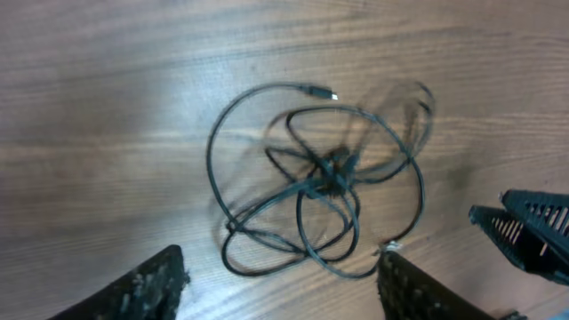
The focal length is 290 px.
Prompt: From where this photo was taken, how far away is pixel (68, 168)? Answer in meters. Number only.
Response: 0.232

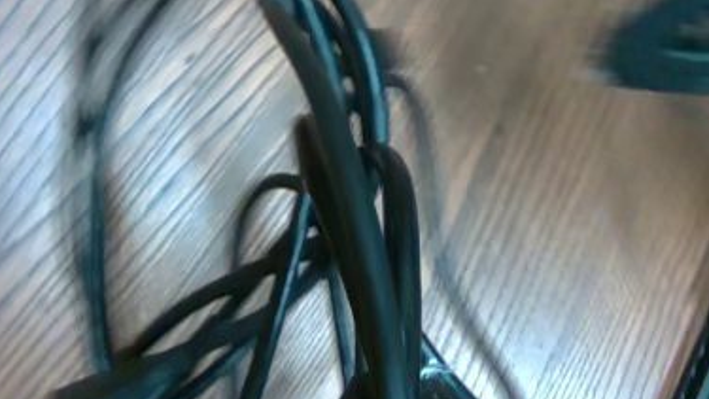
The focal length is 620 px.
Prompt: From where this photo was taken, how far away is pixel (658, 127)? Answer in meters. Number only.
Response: 0.401

